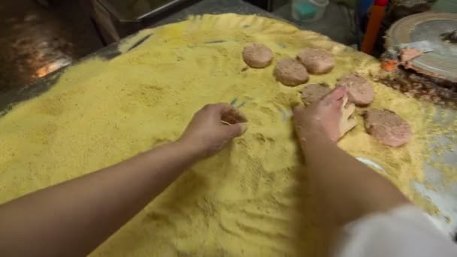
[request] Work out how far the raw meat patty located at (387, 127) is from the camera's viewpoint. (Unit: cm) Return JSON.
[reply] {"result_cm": 72.4}
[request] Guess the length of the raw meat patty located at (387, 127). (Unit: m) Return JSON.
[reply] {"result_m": 0.080}
